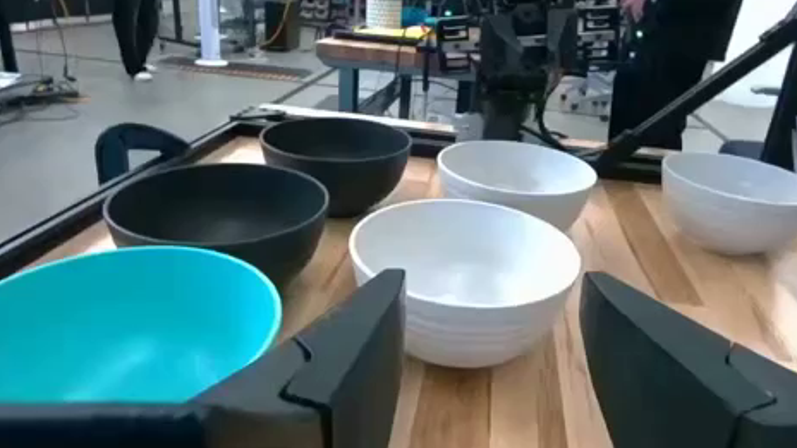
Question: Horizontal and vertical move so the jaws point at the teal bowl at (126,325)?
Answer: Approximately 0.200m left and 0.121m down.

Question: fingertips—the white bowl at (492,265) distance?
Answer: 0.333m.

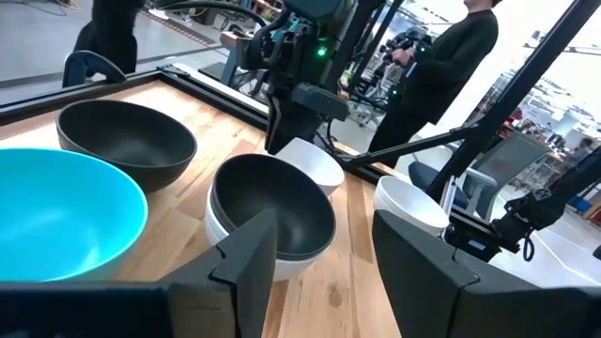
Question: fingertips—the teal bowl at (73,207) distance?
Answer: 0.304m.

